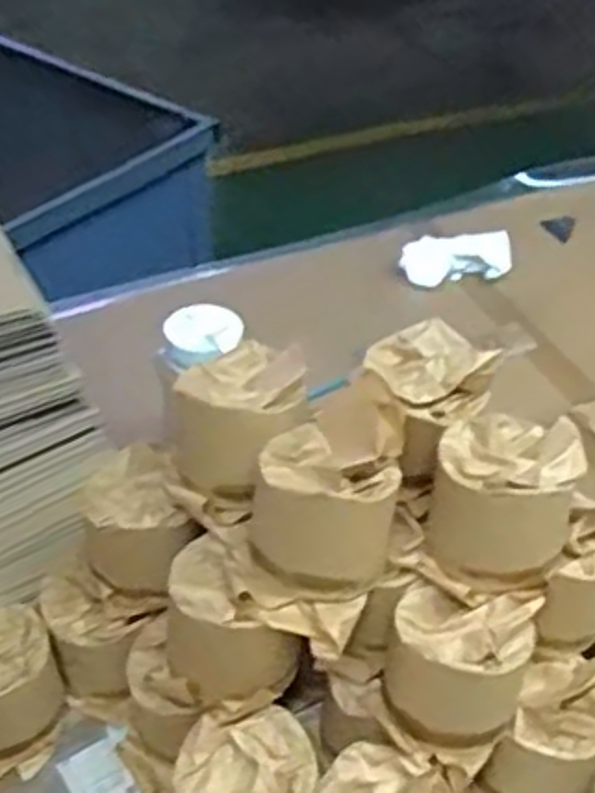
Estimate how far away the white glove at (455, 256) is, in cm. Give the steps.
Opposite edges: (398, 264), (512, 256)
True size ≈ 14.2 cm
Size in the image = √((512 − 398)² + (264 − 256)²) = 114 px
Focal length ≈ 1040 px
Depth = focal length × true size ÷ size in the image = 1040 × 14.2 ÷ 114 = 129.5 cm
